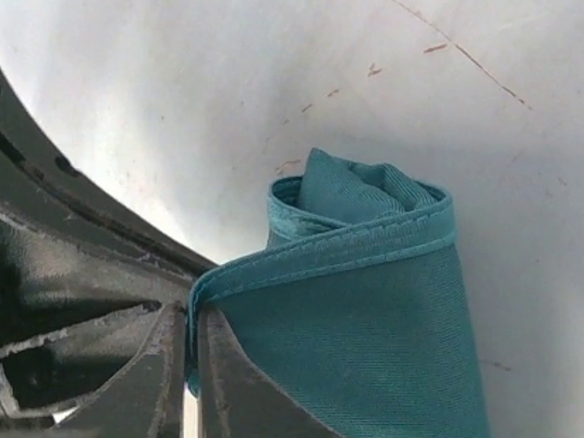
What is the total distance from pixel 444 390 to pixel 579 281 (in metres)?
0.04

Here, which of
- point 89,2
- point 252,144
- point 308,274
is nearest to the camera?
point 308,274

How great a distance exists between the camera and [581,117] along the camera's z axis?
0.479ft

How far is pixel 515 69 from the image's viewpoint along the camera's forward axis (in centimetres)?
15.5

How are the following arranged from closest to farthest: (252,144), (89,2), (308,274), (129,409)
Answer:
(129,409) < (308,274) < (252,144) < (89,2)

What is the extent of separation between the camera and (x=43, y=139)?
0.581ft

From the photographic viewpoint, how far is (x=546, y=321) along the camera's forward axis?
15.4 centimetres

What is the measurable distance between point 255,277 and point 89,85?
0.644 feet

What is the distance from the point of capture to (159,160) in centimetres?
25.8

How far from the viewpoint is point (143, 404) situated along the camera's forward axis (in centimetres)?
8.3

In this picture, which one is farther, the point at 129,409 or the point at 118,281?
the point at 118,281

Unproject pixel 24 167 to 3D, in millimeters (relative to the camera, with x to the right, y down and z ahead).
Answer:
(-75, -15, 163)

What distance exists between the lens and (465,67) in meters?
0.16

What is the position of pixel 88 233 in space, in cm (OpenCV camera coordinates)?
(-5.5, 0.4, 15.7)

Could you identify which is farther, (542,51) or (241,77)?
(241,77)

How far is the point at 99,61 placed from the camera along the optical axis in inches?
11.23

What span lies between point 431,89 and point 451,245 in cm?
4.2

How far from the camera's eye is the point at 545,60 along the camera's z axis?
15.0 cm

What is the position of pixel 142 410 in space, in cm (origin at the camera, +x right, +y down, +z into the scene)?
(-2.1, 2.6, 8.0)

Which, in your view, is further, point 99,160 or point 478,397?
point 99,160

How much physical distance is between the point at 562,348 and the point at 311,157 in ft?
0.27

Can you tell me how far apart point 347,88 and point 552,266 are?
0.08m
